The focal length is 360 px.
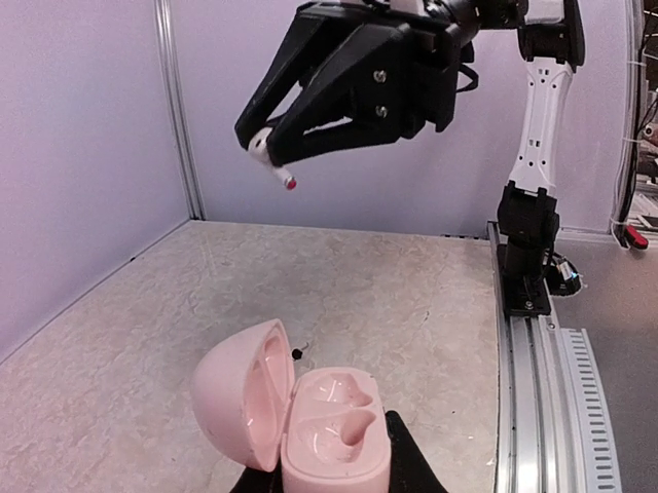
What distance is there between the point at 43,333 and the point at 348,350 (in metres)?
0.523

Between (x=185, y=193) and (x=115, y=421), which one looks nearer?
(x=115, y=421)

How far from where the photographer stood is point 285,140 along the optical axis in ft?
0.507

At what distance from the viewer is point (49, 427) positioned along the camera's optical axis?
0.313 meters

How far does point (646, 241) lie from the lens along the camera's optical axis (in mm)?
523

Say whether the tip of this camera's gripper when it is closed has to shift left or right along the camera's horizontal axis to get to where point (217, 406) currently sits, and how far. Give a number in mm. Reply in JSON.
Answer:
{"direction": "left", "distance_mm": 23}

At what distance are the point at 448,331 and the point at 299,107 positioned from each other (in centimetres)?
37.5

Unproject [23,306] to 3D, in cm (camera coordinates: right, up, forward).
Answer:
(-55.5, -10.7, 48.6)

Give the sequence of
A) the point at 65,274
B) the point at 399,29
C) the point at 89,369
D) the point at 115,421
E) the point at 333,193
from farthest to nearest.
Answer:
the point at 333,193, the point at 65,274, the point at 89,369, the point at 115,421, the point at 399,29

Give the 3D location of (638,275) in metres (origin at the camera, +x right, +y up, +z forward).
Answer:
(0.539, -0.050, 0.472)

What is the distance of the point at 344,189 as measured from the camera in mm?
791

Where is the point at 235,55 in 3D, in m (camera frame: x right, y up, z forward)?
(-0.212, 0.430, 0.721)

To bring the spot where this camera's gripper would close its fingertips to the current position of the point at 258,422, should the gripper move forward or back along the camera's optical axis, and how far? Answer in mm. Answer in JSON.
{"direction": "back", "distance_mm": 26}

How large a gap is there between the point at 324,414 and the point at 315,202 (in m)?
0.767

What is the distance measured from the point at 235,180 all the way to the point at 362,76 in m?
0.769

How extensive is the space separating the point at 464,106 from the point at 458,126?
4.4 centimetres

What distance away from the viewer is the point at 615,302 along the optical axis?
1.404 feet

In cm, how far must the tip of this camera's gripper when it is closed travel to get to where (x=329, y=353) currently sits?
34.4

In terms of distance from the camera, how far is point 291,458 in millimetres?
66

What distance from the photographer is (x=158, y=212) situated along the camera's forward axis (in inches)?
32.37

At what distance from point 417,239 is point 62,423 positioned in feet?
2.125

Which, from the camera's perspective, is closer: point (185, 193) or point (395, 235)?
point (395, 235)

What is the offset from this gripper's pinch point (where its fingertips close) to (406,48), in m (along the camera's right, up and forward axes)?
(0.035, 0.146, 0.060)

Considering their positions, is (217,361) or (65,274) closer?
(217,361)

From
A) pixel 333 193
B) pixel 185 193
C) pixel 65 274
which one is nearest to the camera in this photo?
pixel 65 274

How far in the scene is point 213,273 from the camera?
0.628 m

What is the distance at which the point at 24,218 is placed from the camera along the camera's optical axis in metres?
0.483
